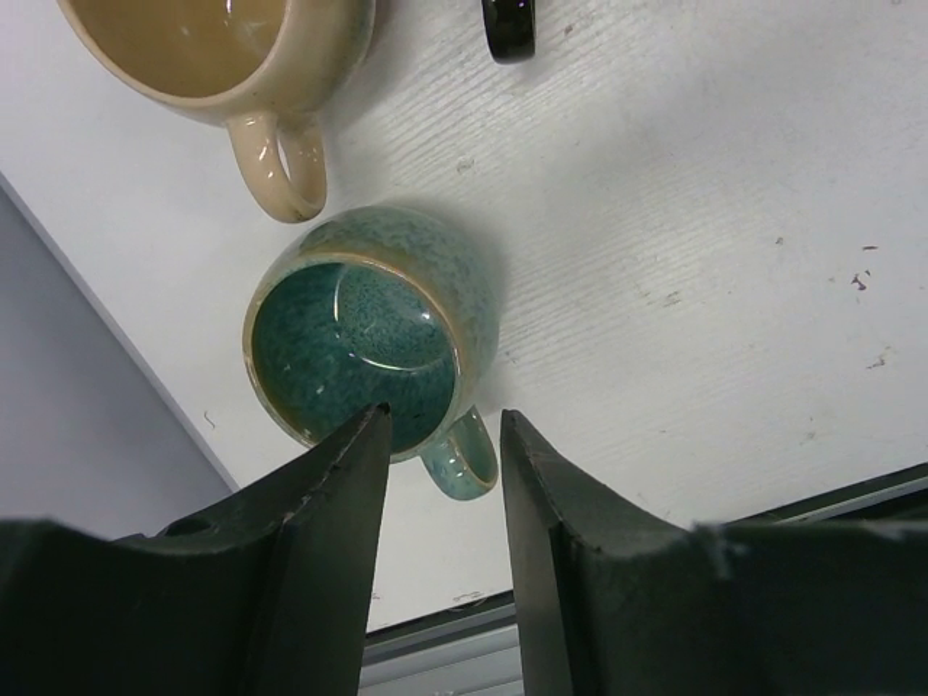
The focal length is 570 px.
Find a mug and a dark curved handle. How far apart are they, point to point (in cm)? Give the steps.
Mug: pixel (374, 311), depth ≈ 29.5 cm
Dark curved handle: pixel (514, 36), depth ≈ 18.2 cm
Gap in the image plane ≈ 10.1 cm
Depth gap = 29.5 - 18.2 = 11.3 cm
Straight-line distance = √(gap in the image plane² + depth gap²) = √(10.1² + 11.3²) = 15.2 cm
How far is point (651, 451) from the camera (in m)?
0.31
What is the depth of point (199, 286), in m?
0.32
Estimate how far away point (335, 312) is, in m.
0.30
